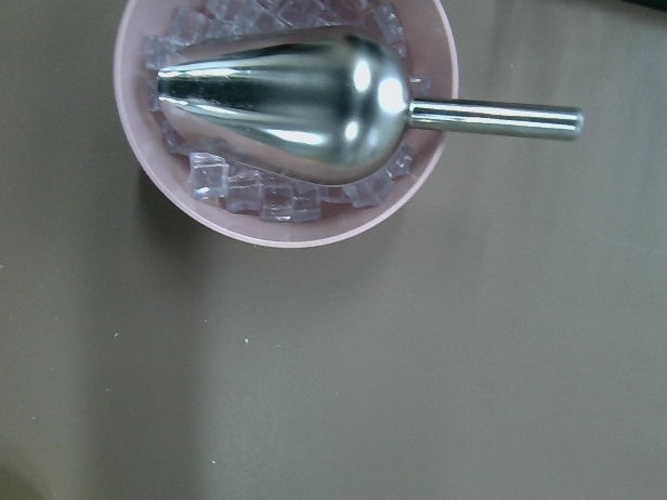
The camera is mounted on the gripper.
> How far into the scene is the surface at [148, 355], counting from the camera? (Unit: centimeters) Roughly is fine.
about 38 cm
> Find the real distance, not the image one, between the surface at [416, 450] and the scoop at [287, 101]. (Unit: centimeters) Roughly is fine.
about 29 cm
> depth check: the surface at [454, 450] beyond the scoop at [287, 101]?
yes
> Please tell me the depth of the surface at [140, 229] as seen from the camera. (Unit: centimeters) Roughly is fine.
about 38 cm
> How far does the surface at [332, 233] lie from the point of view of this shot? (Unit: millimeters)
about 303 mm
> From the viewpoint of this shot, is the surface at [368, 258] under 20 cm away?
no
